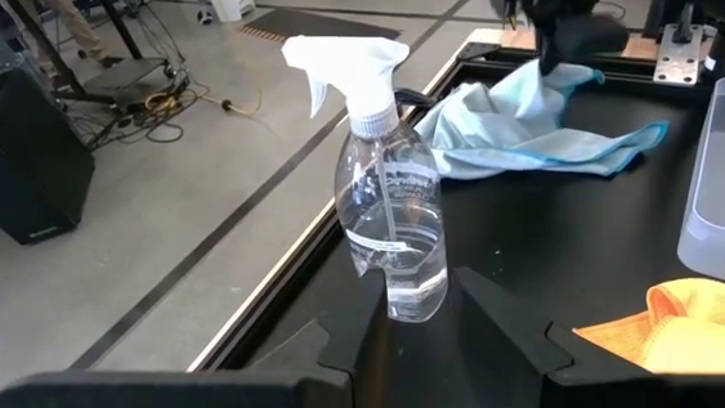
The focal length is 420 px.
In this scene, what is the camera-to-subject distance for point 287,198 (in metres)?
1.912

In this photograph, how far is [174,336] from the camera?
147.8 centimetres

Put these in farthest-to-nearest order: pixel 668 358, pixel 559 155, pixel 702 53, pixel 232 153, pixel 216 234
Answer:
1. pixel 232 153
2. pixel 216 234
3. pixel 702 53
4. pixel 559 155
5. pixel 668 358

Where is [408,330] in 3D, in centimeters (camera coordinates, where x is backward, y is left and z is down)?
(-38.8, -4.4, 11.9)

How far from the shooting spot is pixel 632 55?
2.036ft

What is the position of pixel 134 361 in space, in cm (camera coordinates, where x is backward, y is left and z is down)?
(-143.5, 77.5, 53.6)

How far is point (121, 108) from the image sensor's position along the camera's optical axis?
9.192 ft

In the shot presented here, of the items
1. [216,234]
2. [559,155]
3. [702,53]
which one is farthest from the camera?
[216,234]

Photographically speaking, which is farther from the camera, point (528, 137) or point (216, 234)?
point (216, 234)

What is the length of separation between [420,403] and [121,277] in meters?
1.754

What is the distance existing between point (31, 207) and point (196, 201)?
0.684 meters

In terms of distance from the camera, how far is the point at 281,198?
75.68 inches

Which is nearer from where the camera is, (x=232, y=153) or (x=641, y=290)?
(x=641, y=290)

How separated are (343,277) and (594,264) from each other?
0.256m

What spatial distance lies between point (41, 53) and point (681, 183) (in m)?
3.539

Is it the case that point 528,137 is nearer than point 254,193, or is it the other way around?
point 528,137

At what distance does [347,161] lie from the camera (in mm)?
292

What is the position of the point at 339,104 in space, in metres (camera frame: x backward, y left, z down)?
(-2.444, 0.132, -0.574)

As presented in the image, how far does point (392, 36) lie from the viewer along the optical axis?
9.859 ft

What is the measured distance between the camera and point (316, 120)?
7.790 ft

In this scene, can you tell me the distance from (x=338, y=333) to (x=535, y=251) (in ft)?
1.306

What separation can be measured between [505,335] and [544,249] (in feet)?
1.278

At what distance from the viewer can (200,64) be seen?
3232 millimetres
